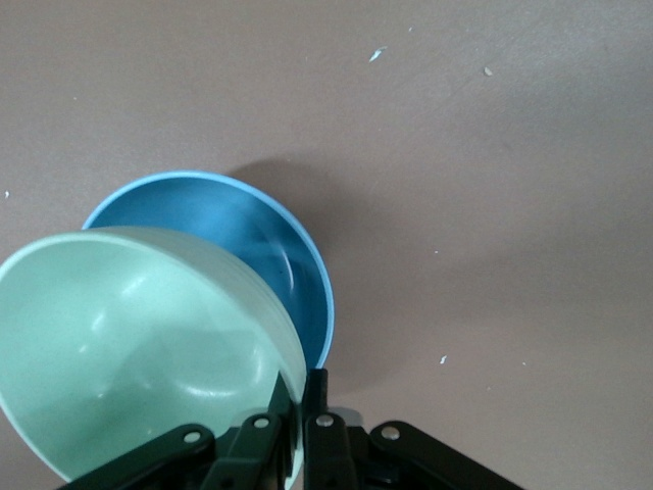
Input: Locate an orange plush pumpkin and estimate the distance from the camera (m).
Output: not in view
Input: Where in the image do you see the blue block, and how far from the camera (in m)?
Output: no blue block visible
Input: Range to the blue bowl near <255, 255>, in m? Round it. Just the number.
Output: 0.22
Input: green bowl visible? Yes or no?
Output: yes
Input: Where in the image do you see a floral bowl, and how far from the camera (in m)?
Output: not in the image
